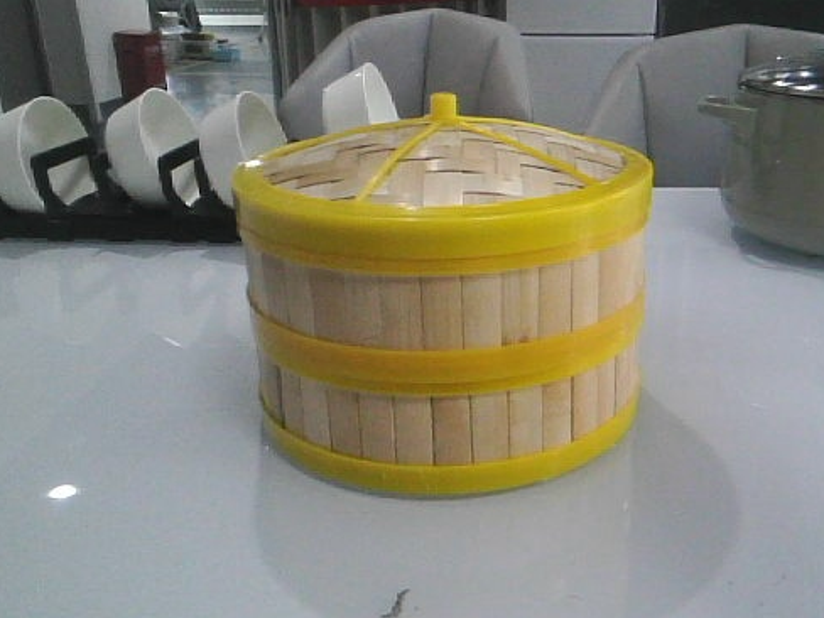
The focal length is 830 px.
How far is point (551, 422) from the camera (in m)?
0.401
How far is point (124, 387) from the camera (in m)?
0.515
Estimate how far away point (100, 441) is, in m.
0.455
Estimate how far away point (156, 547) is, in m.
0.371
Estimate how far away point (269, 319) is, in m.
0.404
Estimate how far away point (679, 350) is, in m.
0.558
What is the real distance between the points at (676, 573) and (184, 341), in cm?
38.3
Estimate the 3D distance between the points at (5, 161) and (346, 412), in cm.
55.6
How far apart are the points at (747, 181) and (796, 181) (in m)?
0.053
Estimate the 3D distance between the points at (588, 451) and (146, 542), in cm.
21.3
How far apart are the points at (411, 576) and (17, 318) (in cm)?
43.2
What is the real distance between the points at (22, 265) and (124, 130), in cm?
15.1
